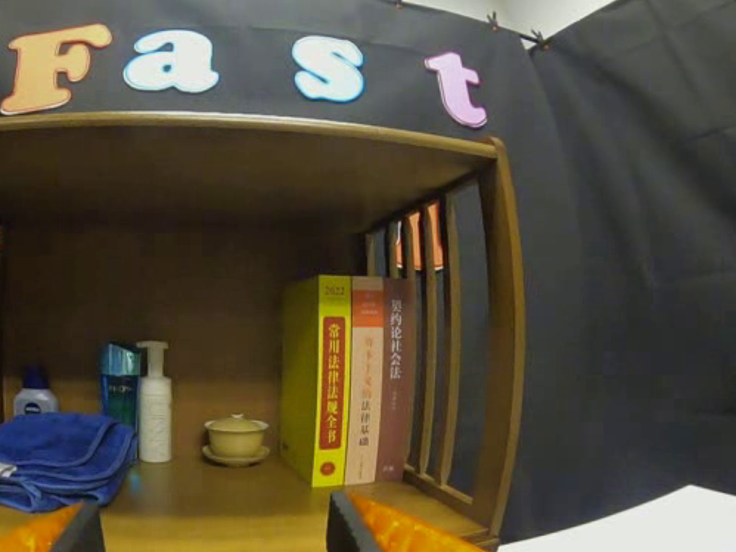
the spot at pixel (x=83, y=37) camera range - 92.9 centimetres
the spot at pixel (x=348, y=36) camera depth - 124.4 centimetres
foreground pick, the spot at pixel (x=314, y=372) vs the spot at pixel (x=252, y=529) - the spot at pixel (x=252, y=529)
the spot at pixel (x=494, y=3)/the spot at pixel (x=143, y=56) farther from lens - the spot at pixel (x=494, y=3)
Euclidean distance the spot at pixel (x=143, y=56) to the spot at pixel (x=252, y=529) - 118.9 centimetres
